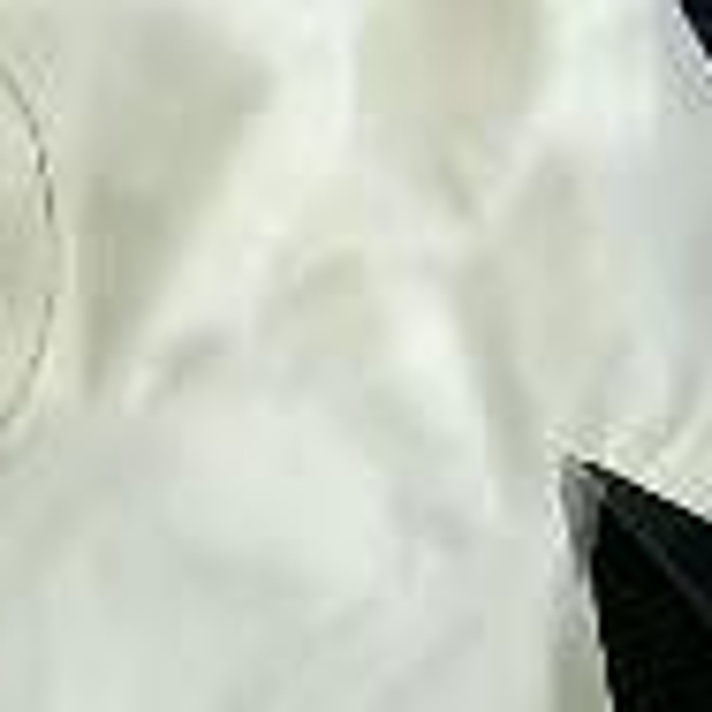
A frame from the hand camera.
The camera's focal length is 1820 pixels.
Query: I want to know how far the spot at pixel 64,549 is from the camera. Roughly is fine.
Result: 0.38 meters.
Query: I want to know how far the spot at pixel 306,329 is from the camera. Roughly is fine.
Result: 0.42 meters.
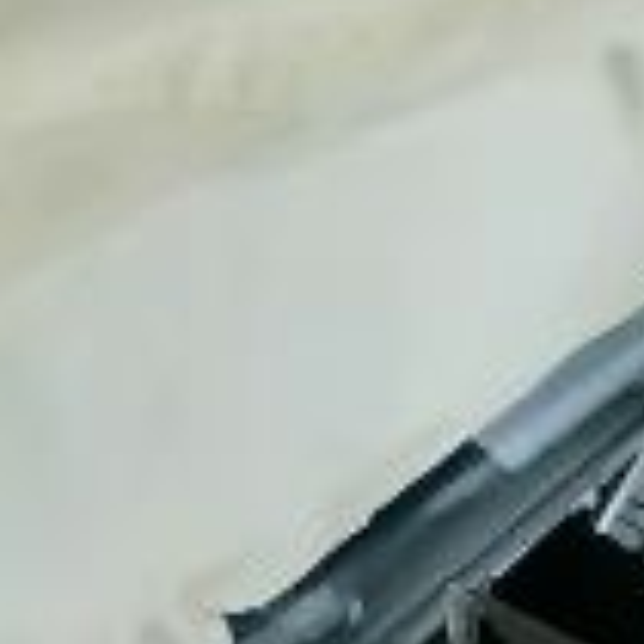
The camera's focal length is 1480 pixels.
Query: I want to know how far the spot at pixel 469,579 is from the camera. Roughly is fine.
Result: 0.79 meters.
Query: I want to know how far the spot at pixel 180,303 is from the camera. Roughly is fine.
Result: 0.37 meters.
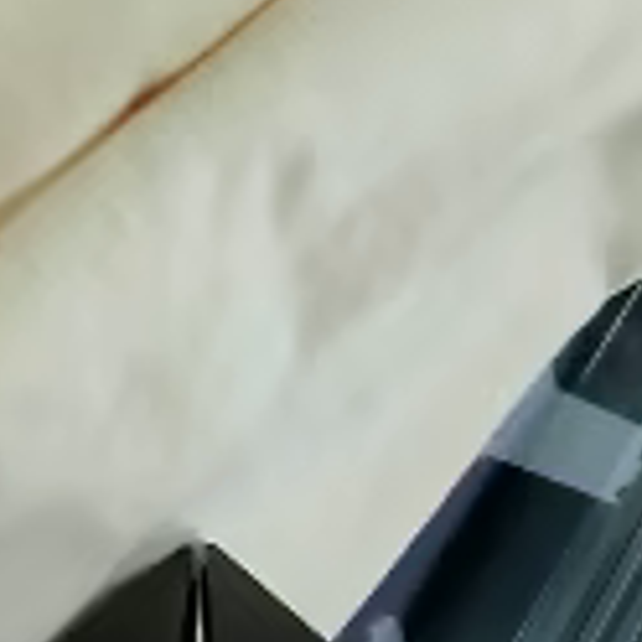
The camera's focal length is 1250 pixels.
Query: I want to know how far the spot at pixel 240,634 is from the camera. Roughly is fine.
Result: 0.14 meters.
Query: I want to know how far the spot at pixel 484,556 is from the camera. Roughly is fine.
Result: 0.40 meters.
